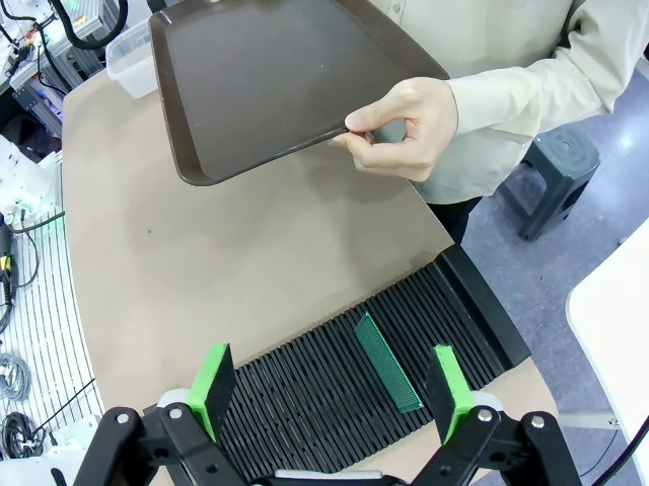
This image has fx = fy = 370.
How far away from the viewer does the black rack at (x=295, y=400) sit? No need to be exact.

43 cm

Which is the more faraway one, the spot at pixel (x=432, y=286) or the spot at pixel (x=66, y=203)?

the spot at pixel (x=66, y=203)

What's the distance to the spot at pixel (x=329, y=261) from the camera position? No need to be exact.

52 cm

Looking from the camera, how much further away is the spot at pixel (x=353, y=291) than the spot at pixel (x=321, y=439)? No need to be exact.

9 cm

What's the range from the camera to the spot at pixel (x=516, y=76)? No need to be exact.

34 cm

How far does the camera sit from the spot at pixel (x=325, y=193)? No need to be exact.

56 cm

